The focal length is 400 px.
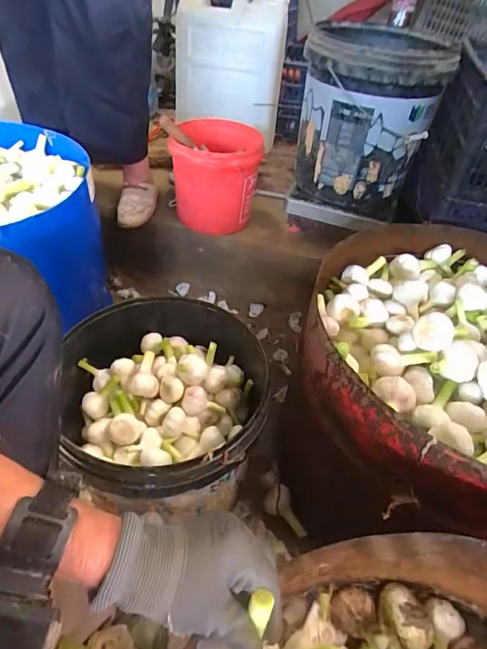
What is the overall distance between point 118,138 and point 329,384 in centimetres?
96.4

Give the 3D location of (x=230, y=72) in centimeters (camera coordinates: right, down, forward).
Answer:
(-4.2, -84.8, 136.1)

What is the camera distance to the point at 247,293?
136.2 centimetres

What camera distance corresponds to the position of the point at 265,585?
0.278 metres

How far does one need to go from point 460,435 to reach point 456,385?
0.113 meters

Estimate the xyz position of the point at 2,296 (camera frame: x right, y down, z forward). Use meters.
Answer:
(-0.192, -0.022, 0.322)

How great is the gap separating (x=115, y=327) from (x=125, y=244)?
613mm

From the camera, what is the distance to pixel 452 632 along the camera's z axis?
1.638ft

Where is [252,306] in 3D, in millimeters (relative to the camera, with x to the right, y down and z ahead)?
(30, -61, 1339)

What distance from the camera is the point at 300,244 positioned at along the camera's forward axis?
1212 mm

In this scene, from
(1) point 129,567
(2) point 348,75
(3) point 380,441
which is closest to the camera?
(1) point 129,567

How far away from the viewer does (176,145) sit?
104.2 cm

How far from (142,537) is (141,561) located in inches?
0.59

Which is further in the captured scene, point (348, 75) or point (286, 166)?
point (286, 166)

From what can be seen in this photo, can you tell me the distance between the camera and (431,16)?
1.577 meters

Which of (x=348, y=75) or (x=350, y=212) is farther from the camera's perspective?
(x=350, y=212)

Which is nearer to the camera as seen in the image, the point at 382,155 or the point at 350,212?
the point at 382,155

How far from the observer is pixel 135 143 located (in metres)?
1.163

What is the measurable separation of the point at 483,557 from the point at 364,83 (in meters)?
0.912

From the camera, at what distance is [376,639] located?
461 mm

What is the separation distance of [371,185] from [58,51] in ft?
2.854

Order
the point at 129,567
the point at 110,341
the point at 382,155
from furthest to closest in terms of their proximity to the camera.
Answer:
the point at 382,155 → the point at 110,341 → the point at 129,567

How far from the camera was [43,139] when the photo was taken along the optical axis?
1096 millimetres
